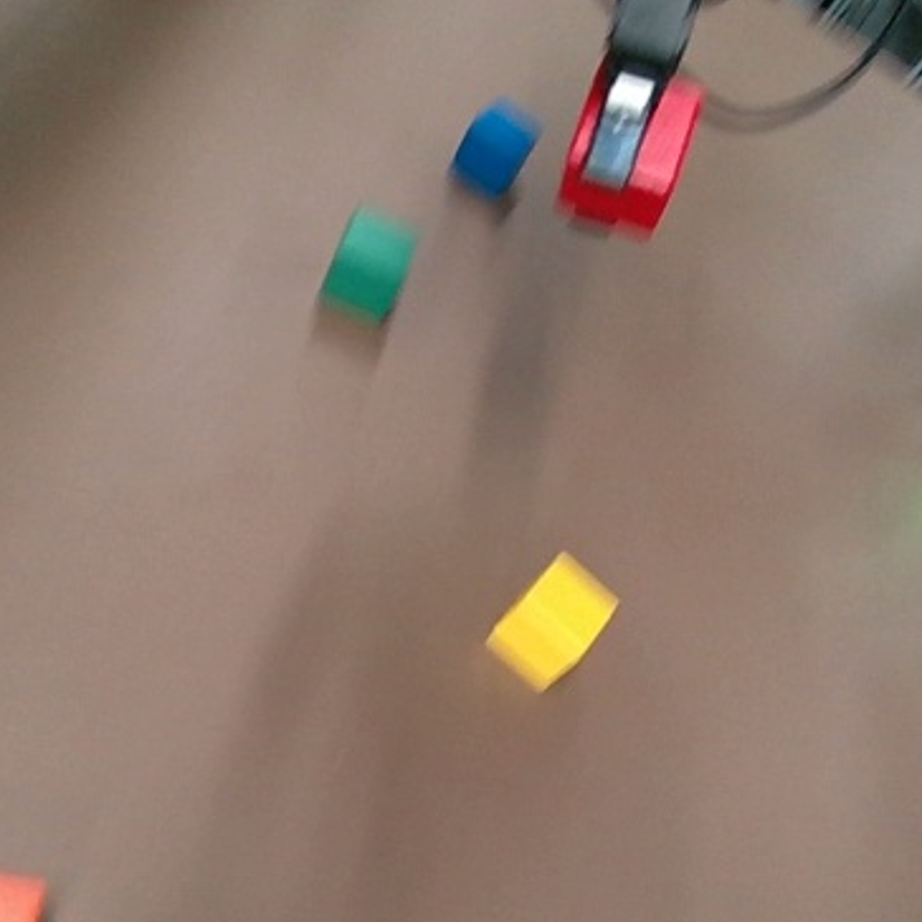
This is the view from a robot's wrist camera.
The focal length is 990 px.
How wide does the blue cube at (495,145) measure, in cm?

5.5 cm

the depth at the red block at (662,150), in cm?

50.1 cm

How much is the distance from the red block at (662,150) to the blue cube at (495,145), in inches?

13.9 in

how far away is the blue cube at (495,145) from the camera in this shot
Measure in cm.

81.6 cm

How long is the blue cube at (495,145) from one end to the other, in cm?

7.9 cm

